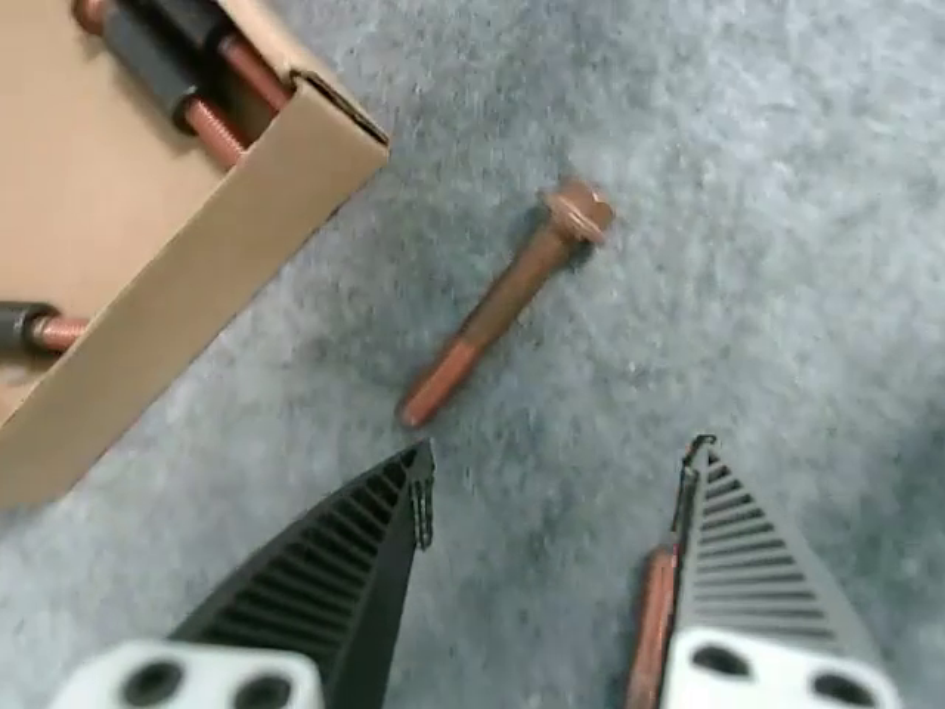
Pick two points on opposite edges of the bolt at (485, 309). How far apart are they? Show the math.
Actual span ≈ 7.0 cm
Opposite edges: (409, 389), (599, 191)
Span in pixels = √((599 - 409)² + (389 - 191)²) = 274 px
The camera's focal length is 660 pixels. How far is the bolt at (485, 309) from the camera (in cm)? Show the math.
Depth = focal length · actual span / span in pixels = 660 · 7.0 / 274 = 16.9 cm
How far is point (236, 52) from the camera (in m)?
0.177
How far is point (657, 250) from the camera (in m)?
0.164
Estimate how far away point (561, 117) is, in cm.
17.0
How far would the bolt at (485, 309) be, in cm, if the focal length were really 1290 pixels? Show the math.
Depth = focal length · actual span / span in pixels = 1290 · 7.0 / 274 = 33.0 cm
